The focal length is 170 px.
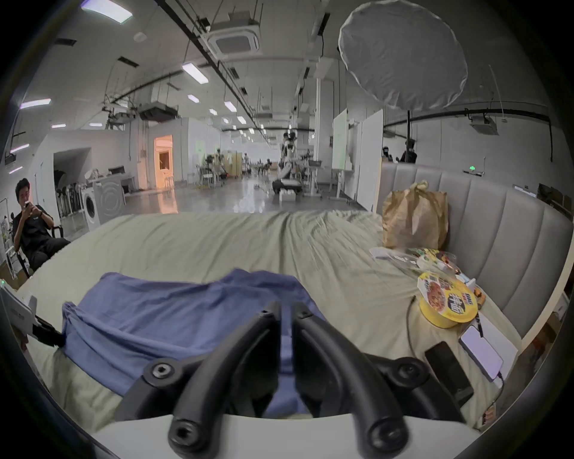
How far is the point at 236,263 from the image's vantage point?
1.595ft

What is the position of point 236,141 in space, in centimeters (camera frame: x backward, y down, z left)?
(-653.2, -382.2, 219.2)

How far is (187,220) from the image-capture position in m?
0.826

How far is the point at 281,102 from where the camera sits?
6119 millimetres

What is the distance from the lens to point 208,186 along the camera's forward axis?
5.042 metres

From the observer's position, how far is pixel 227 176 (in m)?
6.606

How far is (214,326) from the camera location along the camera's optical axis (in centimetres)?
27.5

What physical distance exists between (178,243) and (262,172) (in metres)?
6.451

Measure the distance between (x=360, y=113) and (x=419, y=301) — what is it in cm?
758.3

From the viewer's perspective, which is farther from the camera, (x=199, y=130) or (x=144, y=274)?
(x=199, y=130)

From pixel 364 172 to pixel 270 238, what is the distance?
2.905 m

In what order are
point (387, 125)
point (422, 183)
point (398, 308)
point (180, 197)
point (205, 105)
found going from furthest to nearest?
point (387, 125) → point (205, 105) → point (180, 197) → point (422, 183) → point (398, 308)

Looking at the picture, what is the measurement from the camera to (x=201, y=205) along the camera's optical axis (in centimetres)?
334.3

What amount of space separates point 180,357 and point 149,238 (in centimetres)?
61.4

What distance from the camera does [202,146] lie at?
6.362 meters

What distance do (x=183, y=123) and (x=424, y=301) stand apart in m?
8.053

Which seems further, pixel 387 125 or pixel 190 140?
pixel 387 125

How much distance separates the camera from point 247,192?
443.7cm

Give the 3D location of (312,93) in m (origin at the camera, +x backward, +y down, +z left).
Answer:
(-5.281, -5.421, -1.006)

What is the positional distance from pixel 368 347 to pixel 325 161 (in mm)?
5704

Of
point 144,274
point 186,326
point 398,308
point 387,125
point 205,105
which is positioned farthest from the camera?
point 387,125

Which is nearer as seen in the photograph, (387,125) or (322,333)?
(322,333)

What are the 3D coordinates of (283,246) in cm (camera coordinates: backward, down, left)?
(-59.4, 6.0, 1.3)
